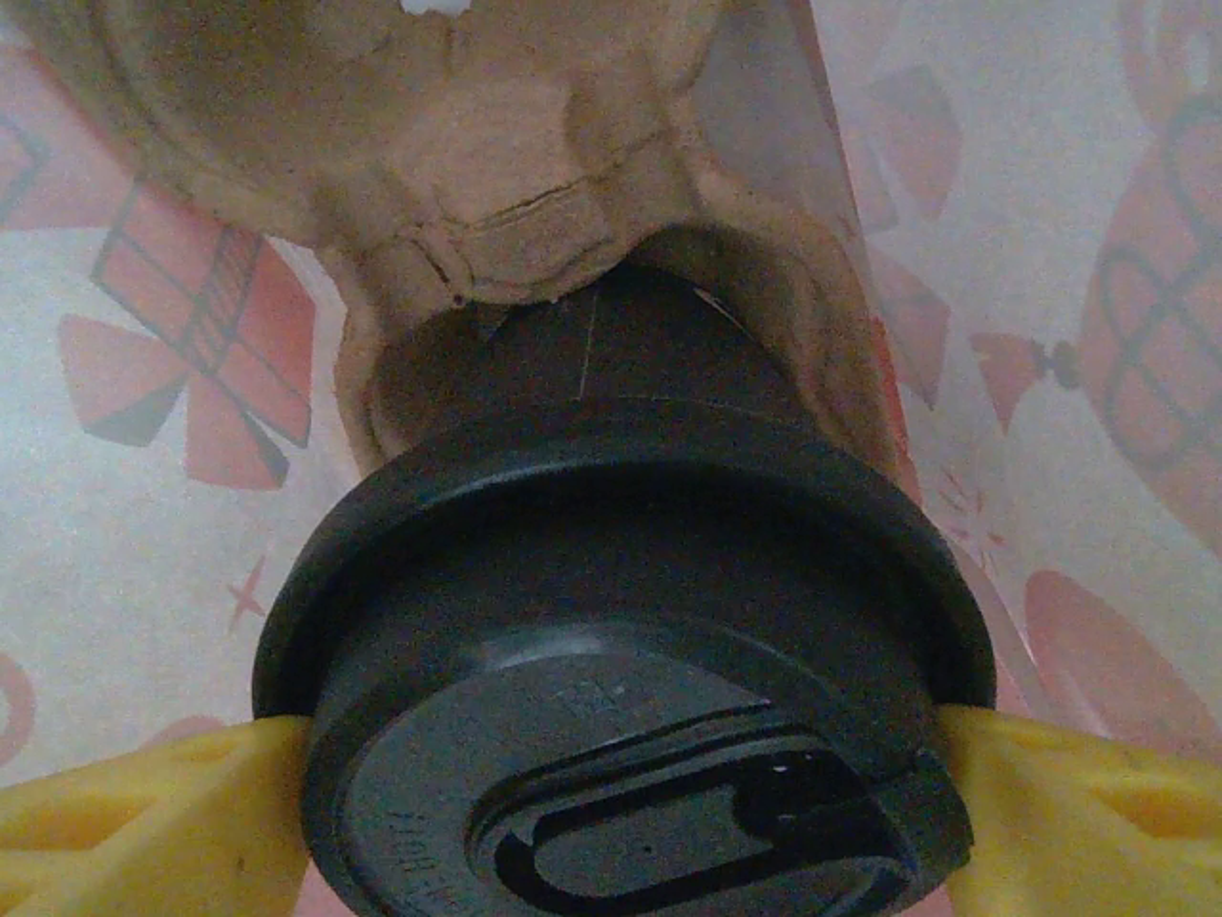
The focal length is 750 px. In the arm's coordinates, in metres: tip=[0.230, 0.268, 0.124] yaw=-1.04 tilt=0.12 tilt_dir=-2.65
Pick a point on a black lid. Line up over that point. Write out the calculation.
Black lid: at (631, 709)
Spot straight below the gripper: (622, 741)
Offset right in the picture ≈ 0.001 m
Offset up in the picture ≈ 0.021 m
Picture right, in the arm's axes = (cos(yaw), sin(yaw)) = (cos(-1.04), sin(-1.04)) = (0.506, -0.862)
Picture up, in the arm's axes = (-sin(yaw), cos(yaw)) = (0.862, 0.506)
Move = offset right · picture right + offset up · picture up = 0.001 · (0.506, -0.862) + 0.021 · (0.862, 0.506) = (0.019, 0.010) m
Target = tip + move = (0.230, 0.268) + (0.019, 0.010) = (0.249, 0.278) m
Length of the move = √(0.019² + 0.010²) = 0.021 m
Lined up before the move (within 0.02 m)? 0.021 ≥ 0.02, so no
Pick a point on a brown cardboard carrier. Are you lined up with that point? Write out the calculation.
Brown cardboard carrier: at (480, 172)
Spot straight below the gripper: (622, 741)
Offset right in the picture ≈ -0.022 m
Offset up in the picture ≈ 0.056 m
Picture right, in the arm's axes = (cos(yaw), sin(yaw)) = (cos(-1.04), sin(-1.04)) = (0.506, -0.862)
Picture up, in the arm's axes = (-sin(yaw), cos(yaw)) = (0.862, 0.506)
Move = offset right · picture right + offset up · picture up = -0.022 · (0.506, -0.862) + 0.056 · (0.862, 0.506) = (0.037, 0.047) m
Target = tip + move = (0.230, 0.268) + (0.037, 0.047) = (0.267, 0.315) m
Length of the move = √(0.037² + 0.047²) = 0.060 m
Lined up (within 0.02 m)? 0.060 ≥ 0.02, so no
